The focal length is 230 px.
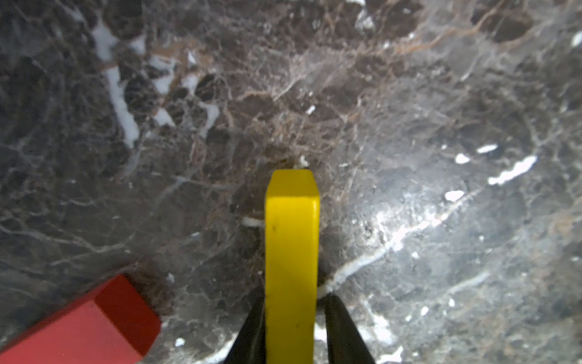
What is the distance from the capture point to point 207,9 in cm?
7.3

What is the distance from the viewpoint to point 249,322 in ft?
0.258

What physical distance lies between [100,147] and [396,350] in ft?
0.470

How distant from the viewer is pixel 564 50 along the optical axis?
73mm

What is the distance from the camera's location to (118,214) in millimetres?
92

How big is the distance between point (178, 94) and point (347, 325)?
0.092m

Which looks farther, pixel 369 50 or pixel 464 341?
pixel 464 341

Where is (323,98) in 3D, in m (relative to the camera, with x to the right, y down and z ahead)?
(0.011, -0.027, 0.078)

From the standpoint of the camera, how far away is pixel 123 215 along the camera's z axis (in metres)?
0.092

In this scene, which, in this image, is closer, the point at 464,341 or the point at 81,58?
the point at 81,58

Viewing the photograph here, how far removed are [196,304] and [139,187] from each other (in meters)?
0.051

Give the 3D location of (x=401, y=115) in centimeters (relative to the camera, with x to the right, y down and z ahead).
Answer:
(3.9, -2.2, 7.9)

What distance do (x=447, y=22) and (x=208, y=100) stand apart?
8.2 cm

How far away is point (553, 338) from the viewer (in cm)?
10.0

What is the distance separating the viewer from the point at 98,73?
0.079m

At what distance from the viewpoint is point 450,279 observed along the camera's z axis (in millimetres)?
95

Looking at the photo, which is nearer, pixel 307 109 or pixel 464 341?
pixel 307 109
